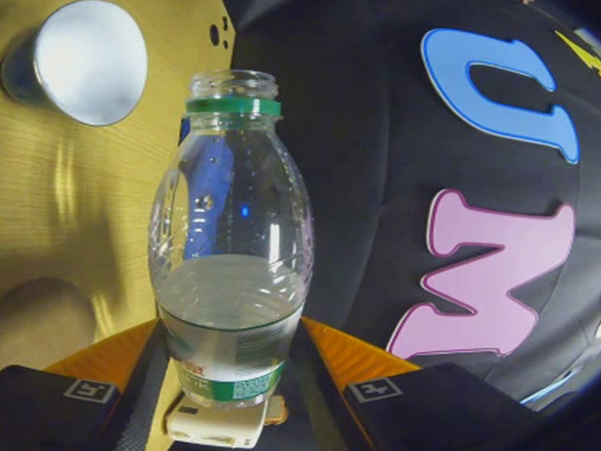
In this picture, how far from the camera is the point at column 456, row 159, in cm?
41.1 centimeters.

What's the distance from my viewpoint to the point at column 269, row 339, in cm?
10.7 centimeters.

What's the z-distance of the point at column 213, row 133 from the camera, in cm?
8.9 centimeters.

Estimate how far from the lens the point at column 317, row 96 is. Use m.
0.450 meters.

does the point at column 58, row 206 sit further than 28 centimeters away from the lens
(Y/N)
N.

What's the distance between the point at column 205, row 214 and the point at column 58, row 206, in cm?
11.8 centimeters.

